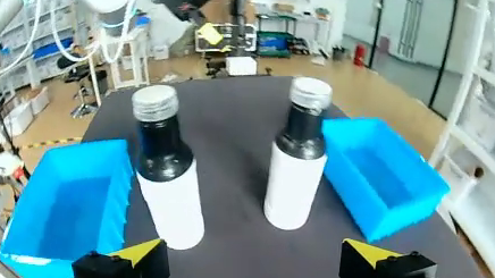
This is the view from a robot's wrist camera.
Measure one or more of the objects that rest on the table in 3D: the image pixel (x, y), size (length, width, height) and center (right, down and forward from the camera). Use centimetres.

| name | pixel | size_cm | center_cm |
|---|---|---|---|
| black and white bottle | [167, 170] | [5.0, 4.9, 19.7] | [-8.0, 5.3, 23.5] |

